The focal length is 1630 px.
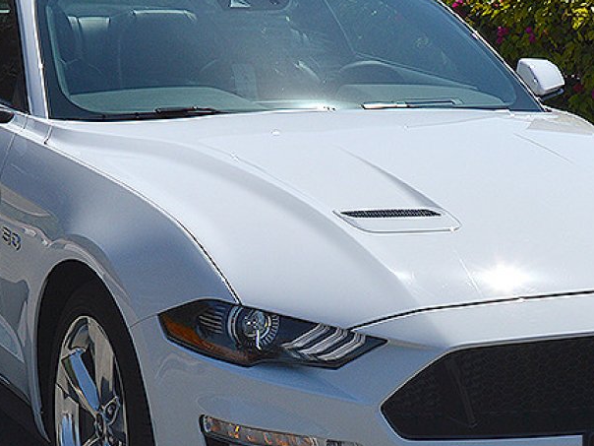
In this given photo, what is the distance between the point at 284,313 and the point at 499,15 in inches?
227

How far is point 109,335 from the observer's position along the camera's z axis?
3.84m

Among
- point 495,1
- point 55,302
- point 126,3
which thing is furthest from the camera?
point 495,1

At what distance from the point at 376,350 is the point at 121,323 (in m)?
0.69

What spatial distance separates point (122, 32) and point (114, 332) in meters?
1.36

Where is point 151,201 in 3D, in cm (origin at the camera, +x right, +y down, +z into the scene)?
(-35, -5, 390)

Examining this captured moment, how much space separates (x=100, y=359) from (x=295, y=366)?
0.67 metres

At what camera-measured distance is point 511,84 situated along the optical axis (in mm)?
5335

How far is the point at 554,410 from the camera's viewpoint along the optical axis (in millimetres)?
3545

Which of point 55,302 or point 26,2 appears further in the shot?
point 26,2

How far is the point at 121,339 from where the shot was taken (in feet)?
12.4

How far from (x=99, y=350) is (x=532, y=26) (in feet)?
17.4

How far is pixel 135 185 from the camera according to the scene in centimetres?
401

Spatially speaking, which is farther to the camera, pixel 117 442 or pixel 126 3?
pixel 126 3

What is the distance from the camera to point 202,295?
11.8 feet

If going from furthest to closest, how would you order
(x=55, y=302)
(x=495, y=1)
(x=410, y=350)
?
(x=495, y=1), (x=55, y=302), (x=410, y=350)

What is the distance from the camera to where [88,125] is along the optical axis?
14.8 ft

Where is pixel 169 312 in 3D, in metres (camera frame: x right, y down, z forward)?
(-0.28, 0.20, 3.64)

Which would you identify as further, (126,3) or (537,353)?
(126,3)

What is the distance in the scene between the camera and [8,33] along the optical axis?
5036 mm

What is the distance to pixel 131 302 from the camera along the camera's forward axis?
3.73 meters

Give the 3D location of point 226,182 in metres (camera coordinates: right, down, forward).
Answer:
(-0.17, -0.10, 4.02)

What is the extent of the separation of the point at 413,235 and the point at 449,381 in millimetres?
415
